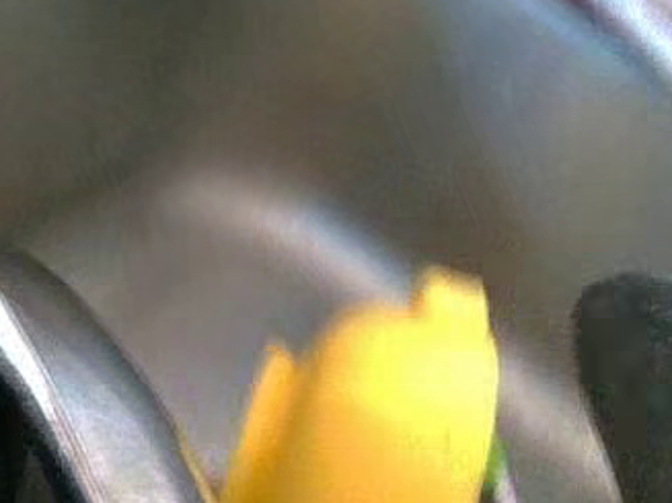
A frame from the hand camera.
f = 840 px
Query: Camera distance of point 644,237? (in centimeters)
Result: The depth is 30.1 cm.
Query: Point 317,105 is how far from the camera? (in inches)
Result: Estimated at 12.6 in.
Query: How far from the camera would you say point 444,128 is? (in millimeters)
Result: 314 mm.
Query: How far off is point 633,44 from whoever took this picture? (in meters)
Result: 0.280 m or so.
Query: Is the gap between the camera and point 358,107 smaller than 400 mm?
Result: yes
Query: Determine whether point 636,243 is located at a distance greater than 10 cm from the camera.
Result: yes
